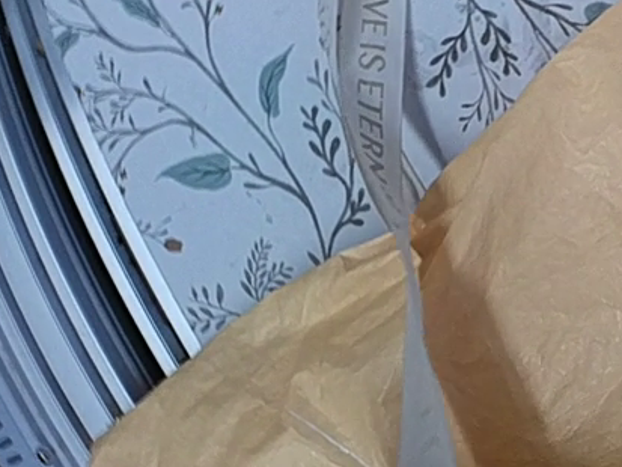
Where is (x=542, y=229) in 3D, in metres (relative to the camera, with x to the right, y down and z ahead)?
(0.059, -0.001, 0.122)

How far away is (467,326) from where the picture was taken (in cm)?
12.4

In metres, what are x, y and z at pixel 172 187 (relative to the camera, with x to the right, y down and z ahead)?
(-0.057, -0.019, 0.206)

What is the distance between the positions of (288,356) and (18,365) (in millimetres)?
172

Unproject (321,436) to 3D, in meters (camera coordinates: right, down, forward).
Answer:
(0.002, 0.056, 0.134)

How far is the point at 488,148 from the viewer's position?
13.7 cm

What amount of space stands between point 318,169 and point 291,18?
0.06 meters

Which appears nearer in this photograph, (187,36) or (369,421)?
(369,421)

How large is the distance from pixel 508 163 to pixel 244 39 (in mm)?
117

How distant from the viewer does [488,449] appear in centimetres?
11.2

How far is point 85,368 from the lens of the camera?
22.8cm

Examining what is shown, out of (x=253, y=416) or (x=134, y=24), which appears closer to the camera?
(x=253, y=416)

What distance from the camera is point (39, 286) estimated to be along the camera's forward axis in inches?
8.97

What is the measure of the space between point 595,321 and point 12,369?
26.8 cm

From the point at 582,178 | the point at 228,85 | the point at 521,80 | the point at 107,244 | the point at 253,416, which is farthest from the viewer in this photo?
the point at 107,244

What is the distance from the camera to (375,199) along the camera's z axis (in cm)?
18.6

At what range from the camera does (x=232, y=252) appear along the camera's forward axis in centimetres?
20.3

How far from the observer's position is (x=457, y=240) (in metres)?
0.14

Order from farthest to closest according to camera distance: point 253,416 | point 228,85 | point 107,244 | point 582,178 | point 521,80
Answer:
point 107,244
point 228,85
point 521,80
point 253,416
point 582,178

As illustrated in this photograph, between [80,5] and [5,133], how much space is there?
7.4 centimetres

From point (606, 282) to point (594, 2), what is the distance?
0.394 feet

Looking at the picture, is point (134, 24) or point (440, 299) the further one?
point (134, 24)

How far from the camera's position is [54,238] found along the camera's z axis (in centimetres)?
22.5
